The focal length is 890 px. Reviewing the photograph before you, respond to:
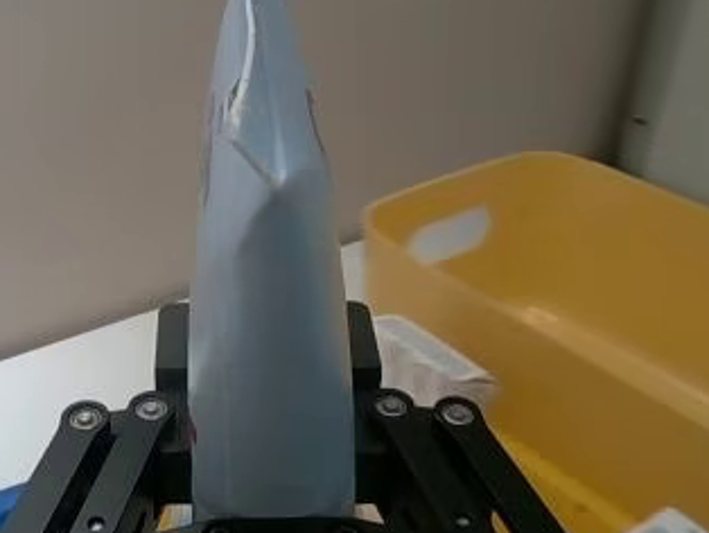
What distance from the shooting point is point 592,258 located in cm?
60.1

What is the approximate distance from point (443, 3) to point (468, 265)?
0.625 feet

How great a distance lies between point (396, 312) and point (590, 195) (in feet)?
0.595

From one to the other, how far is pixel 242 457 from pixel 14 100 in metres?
0.382

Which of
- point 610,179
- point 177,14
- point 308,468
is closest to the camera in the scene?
point 308,468

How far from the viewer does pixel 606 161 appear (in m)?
0.960

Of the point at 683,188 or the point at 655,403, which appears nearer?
the point at 655,403

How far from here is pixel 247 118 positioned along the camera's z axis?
12.4 cm

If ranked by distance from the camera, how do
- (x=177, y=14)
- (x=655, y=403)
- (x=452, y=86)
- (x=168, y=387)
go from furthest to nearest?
(x=452, y=86), (x=177, y=14), (x=655, y=403), (x=168, y=387)

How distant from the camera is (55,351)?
0.534m

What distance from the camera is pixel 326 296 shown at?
5.16 inches

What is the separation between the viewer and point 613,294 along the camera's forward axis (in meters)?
0.598

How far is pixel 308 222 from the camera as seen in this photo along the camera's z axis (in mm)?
124

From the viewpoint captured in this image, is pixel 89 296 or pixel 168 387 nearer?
pixel 168 387

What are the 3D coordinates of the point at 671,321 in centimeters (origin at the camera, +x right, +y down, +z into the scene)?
(19.2, 3.3, 57.7)

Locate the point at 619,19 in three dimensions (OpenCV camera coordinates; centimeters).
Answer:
(23.9, -22.6, 83.7)

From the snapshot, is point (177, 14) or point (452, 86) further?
point (452, 86)

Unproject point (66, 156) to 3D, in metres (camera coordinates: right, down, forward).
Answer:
(-0.167, -0.064, 0.499)

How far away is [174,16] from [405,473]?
0.414 metres

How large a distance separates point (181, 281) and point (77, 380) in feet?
0.422

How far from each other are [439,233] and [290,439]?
1.536ft

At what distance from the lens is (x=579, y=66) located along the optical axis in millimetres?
826

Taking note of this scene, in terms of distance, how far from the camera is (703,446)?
0.366 meters
